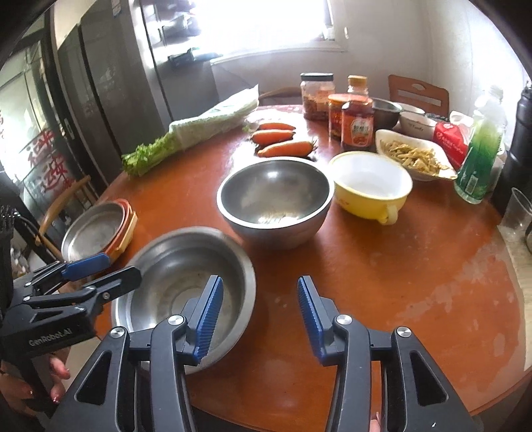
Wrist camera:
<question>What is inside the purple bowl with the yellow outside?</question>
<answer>The bowl with the yellow outside isn't purple; it's white inside and looks empty.</answer>
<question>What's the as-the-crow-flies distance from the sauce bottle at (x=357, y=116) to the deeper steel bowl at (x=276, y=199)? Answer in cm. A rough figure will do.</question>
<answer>They're about 23 cm apart.</answer>
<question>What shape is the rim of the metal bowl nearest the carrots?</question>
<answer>Round</answer>
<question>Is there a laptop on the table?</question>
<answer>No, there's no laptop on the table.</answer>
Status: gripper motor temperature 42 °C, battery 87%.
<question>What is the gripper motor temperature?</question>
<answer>42 °C</answer>
